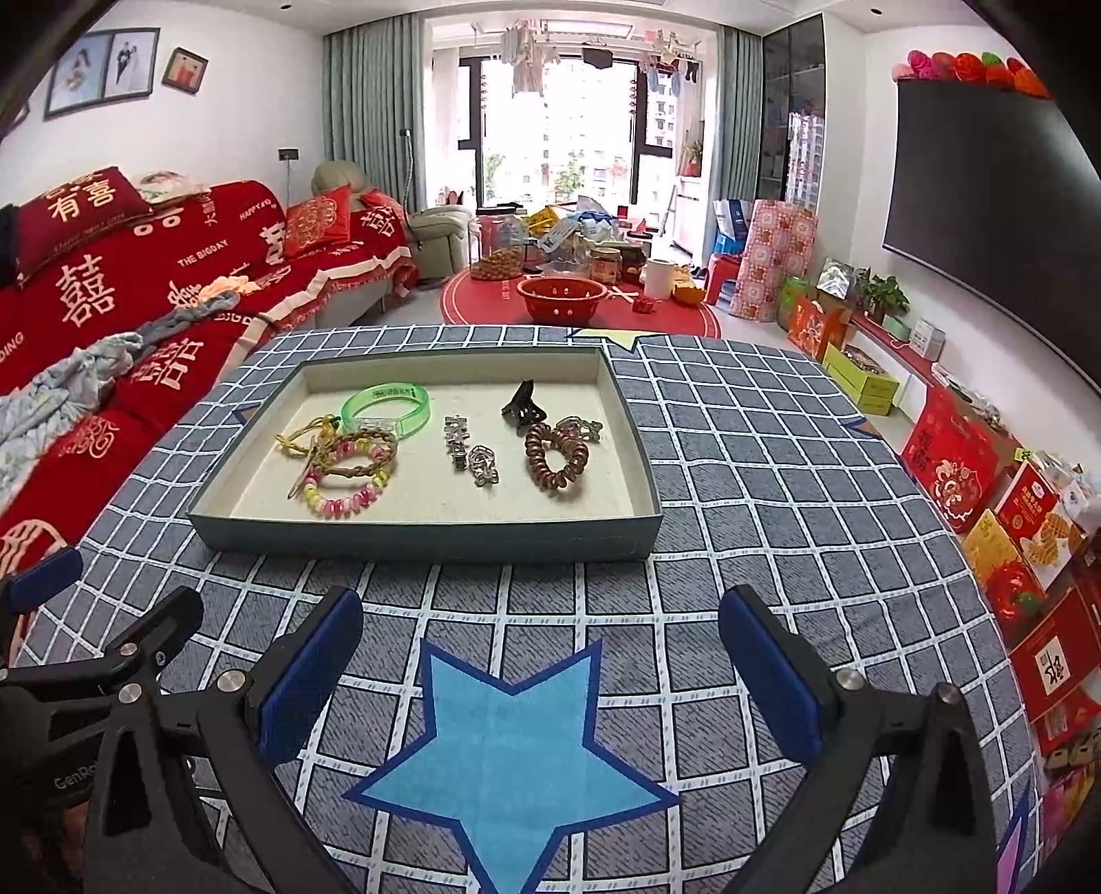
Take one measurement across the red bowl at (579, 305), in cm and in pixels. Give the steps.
True span ≈ 13.9 cm
Edge pixels: (524, 299), (599, 301)
Apparent span = √((599 − 524)² + (301 − 299)²) = 75 px
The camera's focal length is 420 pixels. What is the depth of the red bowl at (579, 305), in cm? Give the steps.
Distance = focal length × true span / apparent span = 420 × 13.9 / 75 = 77.8 cm
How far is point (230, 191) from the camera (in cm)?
129.3
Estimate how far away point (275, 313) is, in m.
1.05
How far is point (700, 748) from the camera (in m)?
0.15
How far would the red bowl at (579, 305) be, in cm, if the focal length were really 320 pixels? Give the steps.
Distance = focal length × true span / apparent span = 320 × 13.9 / 75 = 59.3 cm
